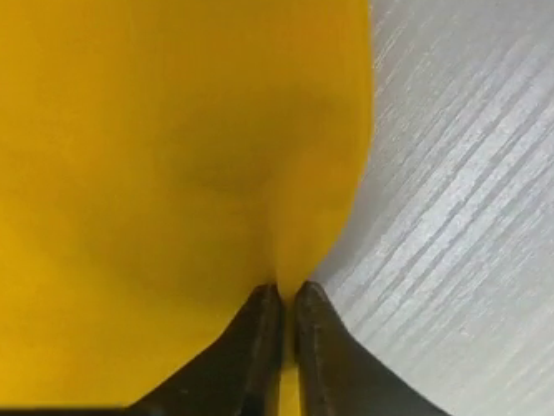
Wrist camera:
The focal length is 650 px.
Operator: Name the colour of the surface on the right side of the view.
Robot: The surface on the right is silvery grey.
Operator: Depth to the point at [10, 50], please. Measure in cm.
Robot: 12.3
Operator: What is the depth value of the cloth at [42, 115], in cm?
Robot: 12.8
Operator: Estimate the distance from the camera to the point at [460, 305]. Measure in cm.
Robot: 14.5
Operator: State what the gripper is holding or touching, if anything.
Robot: The edge of a yellow cloth
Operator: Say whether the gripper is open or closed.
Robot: Nearly closed
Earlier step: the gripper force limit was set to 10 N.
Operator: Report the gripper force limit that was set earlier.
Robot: 10 N
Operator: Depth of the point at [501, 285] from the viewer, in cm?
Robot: 14.3
